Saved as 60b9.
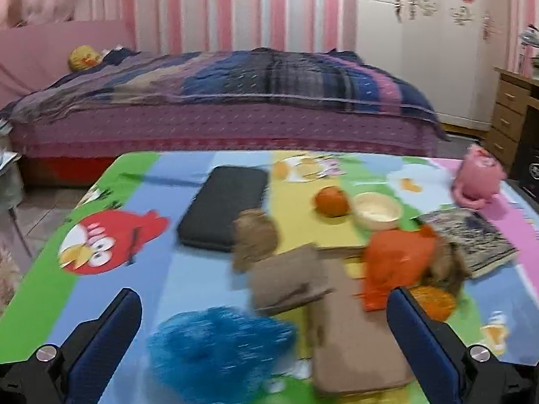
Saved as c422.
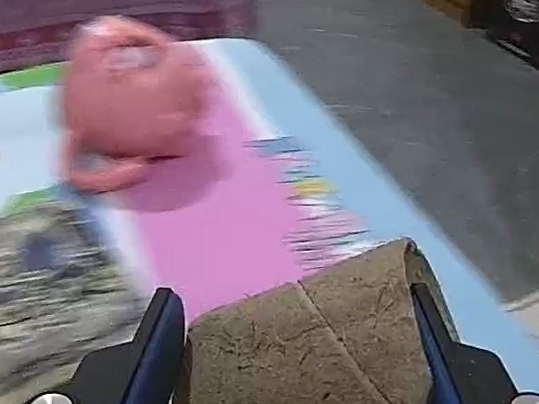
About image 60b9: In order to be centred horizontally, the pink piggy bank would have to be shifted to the left.
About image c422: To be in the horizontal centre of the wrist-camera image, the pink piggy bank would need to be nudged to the right.
